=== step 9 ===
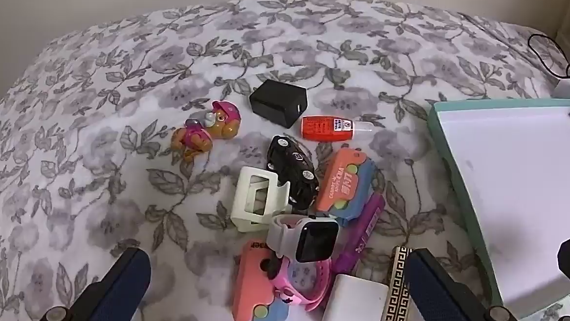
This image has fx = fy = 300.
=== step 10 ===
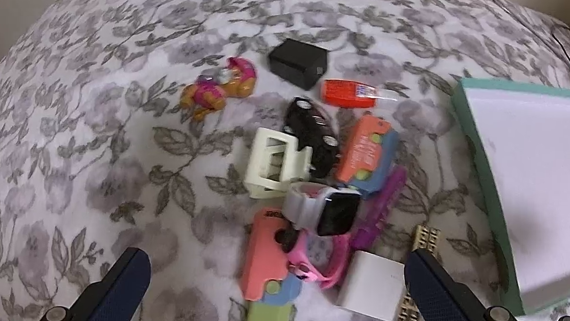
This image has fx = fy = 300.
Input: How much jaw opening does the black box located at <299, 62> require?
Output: ~0.060m
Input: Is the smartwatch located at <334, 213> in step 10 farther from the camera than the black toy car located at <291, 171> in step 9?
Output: no
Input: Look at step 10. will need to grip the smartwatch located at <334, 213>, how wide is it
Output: ~0.033m
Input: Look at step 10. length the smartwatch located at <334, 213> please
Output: ~0.050m
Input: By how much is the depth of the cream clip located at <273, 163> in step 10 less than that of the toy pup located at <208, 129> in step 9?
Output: 0.070m
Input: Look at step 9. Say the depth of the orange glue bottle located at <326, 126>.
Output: ~0.300m
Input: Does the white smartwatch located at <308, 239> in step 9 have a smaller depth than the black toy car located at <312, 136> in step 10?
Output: yes
